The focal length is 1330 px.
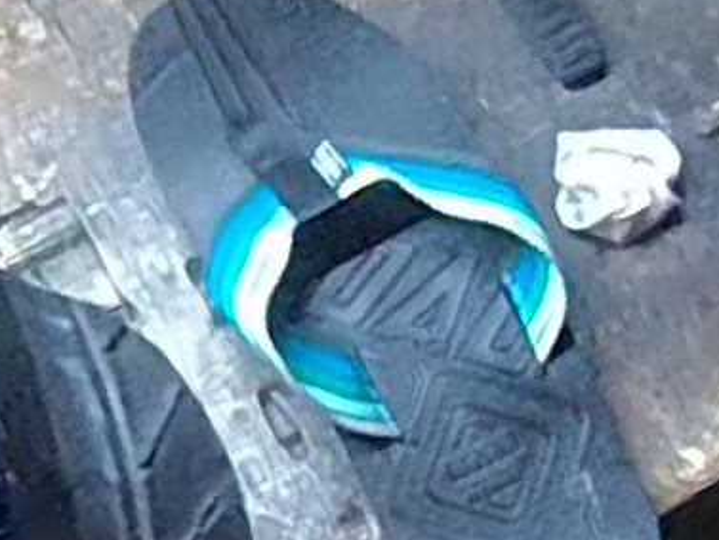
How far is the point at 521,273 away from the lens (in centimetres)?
46.2

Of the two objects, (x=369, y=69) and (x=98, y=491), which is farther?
(x=369, y=69)

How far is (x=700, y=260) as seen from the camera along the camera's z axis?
0.503 metres

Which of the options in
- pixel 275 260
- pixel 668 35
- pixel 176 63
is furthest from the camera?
pixel 668 35

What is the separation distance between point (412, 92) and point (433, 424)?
0.137 m

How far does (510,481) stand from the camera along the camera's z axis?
1.468 ft

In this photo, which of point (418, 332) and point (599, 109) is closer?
point (418, 332)

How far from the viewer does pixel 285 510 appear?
0.471 metres

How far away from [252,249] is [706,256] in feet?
0.581

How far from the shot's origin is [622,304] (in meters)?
0.499

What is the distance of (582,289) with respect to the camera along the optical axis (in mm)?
502

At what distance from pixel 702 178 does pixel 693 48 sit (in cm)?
5.9

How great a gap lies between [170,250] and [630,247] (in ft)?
0.576

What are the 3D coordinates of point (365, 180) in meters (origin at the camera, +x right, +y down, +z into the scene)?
(0.002, -0.030, 0.452)

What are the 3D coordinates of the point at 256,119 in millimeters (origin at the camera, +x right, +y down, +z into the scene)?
(-38, -57, 501)

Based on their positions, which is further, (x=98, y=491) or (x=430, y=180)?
(x=430, y=180)

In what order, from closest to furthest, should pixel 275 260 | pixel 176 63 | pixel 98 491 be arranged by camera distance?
pixel 98 491 < pixel 275 260 < pixel 176 63

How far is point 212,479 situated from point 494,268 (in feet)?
0.571

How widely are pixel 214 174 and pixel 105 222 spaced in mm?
50

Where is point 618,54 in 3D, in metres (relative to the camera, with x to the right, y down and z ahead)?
(0.106, -0.088, 0.538)

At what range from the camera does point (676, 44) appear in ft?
1.771

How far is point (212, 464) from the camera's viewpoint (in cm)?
32.2

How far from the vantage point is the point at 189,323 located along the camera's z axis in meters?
0.496
